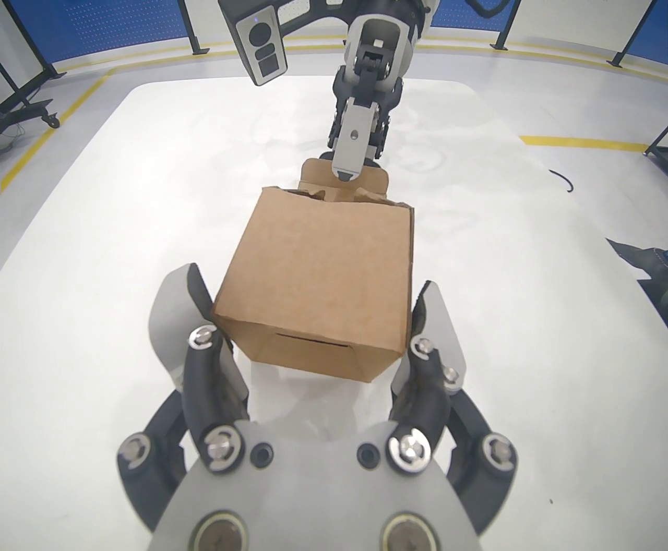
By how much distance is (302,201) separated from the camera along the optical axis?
0.434ft

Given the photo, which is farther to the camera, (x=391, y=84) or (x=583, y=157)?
(x=583, y=157)

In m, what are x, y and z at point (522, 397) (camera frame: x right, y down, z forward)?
(0.135, 0.078, 0.158)

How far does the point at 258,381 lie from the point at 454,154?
340mm

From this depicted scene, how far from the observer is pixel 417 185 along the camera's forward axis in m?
0.271

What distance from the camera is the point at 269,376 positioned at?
0.163 meters

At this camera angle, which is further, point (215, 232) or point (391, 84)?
point (215, 232)

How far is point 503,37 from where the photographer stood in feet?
7.480

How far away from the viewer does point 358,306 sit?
0.313ft

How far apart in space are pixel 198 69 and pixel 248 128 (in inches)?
98.38

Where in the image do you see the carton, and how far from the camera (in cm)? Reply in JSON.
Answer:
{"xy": [318, 277], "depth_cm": 10.3}

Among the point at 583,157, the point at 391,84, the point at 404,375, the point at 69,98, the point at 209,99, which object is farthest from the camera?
the point at 69,98

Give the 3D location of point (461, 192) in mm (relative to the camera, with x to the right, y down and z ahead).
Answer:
(154, -95, 266)

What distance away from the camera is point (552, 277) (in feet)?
0.685

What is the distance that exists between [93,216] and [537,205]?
0.465 m

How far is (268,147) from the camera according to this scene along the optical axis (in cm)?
30.4

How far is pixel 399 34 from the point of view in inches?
6.41

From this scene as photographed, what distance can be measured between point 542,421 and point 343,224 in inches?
7.05
